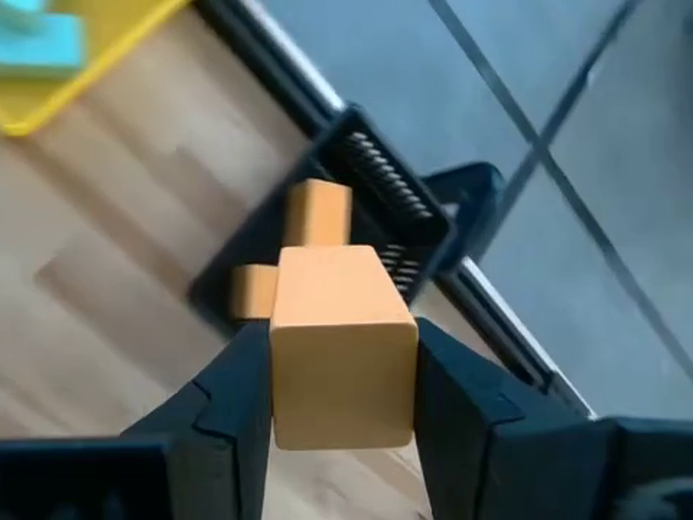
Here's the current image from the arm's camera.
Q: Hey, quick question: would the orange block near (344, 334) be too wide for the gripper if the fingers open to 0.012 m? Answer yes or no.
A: Yes.
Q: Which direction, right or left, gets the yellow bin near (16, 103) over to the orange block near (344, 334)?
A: right
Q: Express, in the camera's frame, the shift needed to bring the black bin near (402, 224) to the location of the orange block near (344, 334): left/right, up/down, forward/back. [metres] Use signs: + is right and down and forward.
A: -0.069, 0.040, -0.243
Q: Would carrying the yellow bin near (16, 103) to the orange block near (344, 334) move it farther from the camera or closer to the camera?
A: closer
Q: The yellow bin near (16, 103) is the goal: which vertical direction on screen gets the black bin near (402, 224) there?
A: up
